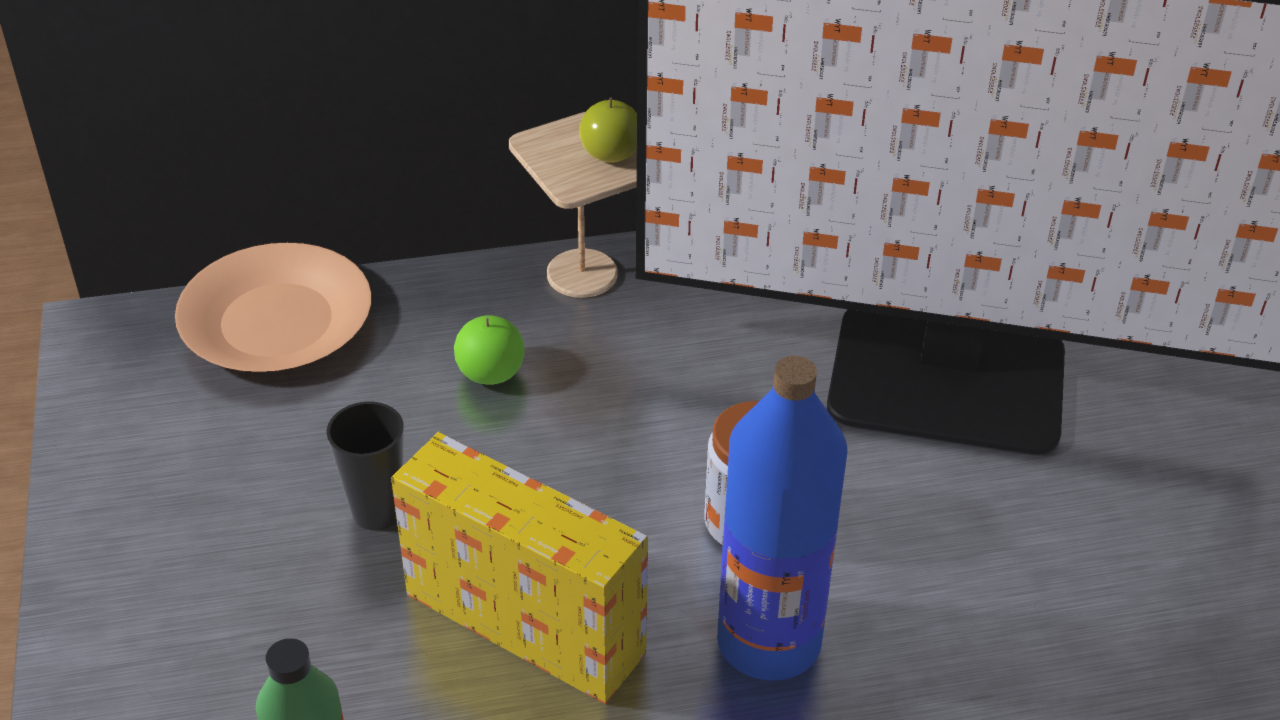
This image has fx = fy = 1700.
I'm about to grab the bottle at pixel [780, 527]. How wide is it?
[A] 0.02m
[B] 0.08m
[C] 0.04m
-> B
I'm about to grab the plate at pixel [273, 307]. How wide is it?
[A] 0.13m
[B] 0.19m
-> B
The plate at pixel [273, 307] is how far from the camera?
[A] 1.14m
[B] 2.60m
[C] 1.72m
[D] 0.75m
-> C
